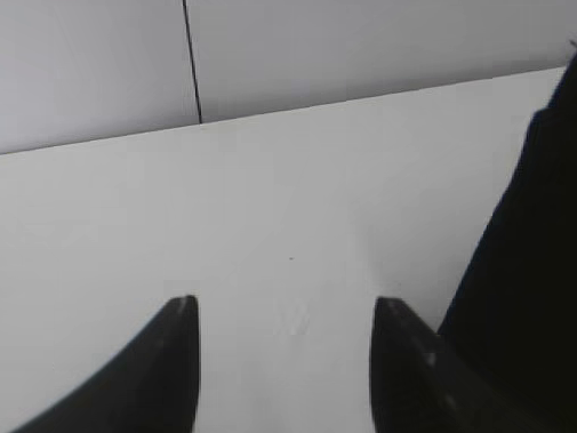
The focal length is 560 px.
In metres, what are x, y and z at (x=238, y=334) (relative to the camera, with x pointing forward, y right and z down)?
(0.324, -0.029, 0.067)

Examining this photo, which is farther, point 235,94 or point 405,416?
point 235,94

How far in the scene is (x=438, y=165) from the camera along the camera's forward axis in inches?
17.27

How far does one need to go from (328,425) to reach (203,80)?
12.61 inches

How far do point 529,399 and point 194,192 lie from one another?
0.877 ft

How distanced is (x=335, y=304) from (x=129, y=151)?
0.760ft

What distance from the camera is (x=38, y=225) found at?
1.311 feet

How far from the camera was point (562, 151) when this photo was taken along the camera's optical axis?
19.2 cm

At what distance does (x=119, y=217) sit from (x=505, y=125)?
0.325 meters

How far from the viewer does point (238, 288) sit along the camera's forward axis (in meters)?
0.350

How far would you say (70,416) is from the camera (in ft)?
0.246

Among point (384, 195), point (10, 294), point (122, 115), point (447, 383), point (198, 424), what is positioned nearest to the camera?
point (447, 383)

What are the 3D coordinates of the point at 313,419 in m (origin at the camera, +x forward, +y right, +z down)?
(0.285, 0.012, 0.100)

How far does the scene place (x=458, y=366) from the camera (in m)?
0.093

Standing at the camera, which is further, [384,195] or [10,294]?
[384,195]

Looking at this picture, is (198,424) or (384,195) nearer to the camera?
(198,424)

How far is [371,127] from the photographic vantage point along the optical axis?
48.3 centimetres

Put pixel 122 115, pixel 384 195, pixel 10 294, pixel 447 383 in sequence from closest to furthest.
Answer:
pixel 447 383, pixel 10 294, pixel 384 195, pixel 122 115

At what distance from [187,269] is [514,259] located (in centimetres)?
20.8

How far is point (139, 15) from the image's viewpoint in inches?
17.43

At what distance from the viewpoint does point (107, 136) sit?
0.503m

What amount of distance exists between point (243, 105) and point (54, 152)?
17.1 cm

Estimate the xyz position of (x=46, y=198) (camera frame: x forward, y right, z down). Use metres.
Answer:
(0.423, -0.183, -0.014)
